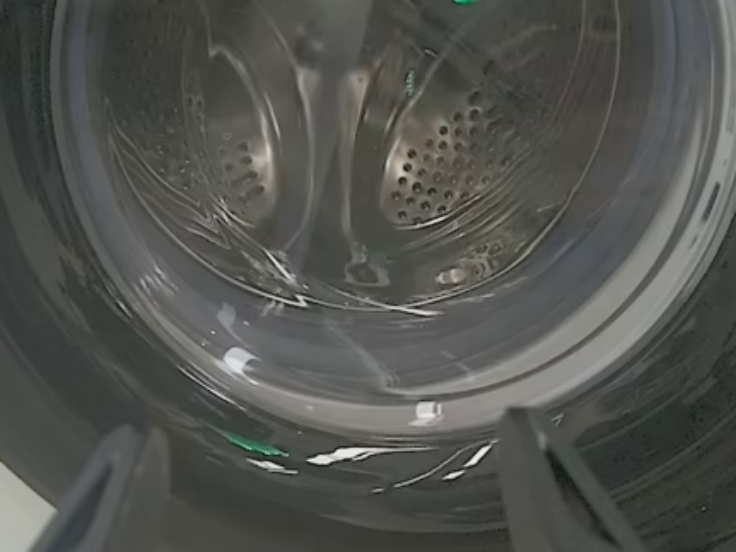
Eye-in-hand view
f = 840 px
Prompt: How far does the perforated steel drum seen at (443, 173) lie from the point of view of this shot, in centimeters? Tell me briefly.
Response: Somewhere near 40.7 centimeters.

Prompt: So how far away from us is the spot at pixel (118, 26) in this picture, in centimeters? Tell me briefly.
Response: Depth: 35.8 centimeters.

Prompt: Say the depth of the spot at pixel (663, 35). Report lengths in centimeters. Tell me briefly.
Response: Maybe 35.8 centimeters.

Prompt: How far is the spot at pixel (516, 195) from me, looking through this camera, in centimeters? Tell me briefly.
Response: 41.0 centimeters, roughly.

Prompt: In the actual world, the spot at pixel (663, 35) is how far from the spot at pixel (735, 508), in centimeters? Tell me briefly.
Response: About 20.6 centimeters apart.

Prompt: The spot at pixel (735, 508) further away than the spot at pixel (255, 380)?
Response: no

Prompt: Please report the distance between the lens and the spot at pixel (374, 436). Report lengths in centimeters. Answer in a sentence.
Response: That's 41.2 centimeters.

